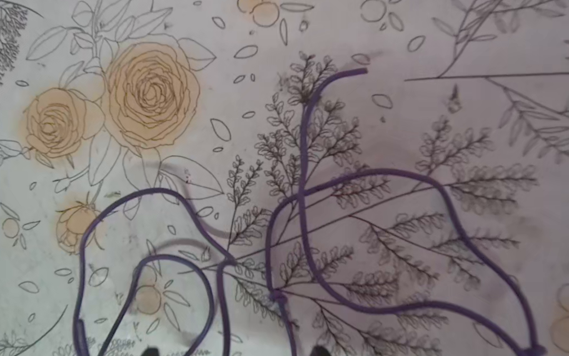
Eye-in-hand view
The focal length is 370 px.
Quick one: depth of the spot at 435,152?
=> Close to 13.1 cm.
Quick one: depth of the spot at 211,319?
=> Close to 13.6 cm.
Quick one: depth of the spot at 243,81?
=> Close to 13.4 cm.
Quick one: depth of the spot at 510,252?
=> Close to 13.0 cm.
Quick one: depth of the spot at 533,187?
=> Close to 13.0 cm.
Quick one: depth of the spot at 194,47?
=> Close to 13.4 cm.
